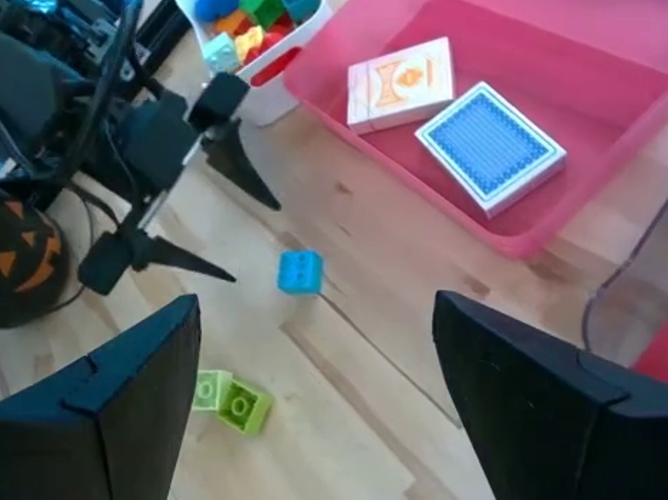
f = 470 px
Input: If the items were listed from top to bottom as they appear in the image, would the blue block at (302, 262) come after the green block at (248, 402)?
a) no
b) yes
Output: a
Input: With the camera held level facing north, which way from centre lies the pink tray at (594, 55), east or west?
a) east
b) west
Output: a
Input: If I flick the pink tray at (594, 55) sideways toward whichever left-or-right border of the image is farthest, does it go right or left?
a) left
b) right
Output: a
